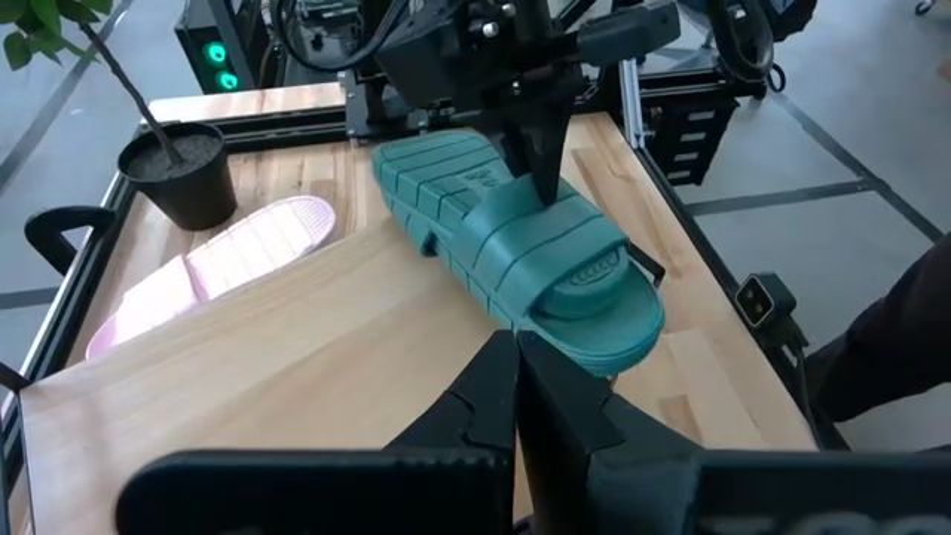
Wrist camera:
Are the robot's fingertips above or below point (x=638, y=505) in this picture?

Above.

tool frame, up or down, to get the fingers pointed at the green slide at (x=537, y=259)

Down.

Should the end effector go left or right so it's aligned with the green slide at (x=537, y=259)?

Right.

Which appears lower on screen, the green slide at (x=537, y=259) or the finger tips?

The finger tips.

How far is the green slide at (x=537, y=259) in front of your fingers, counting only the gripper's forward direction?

About 187mm.

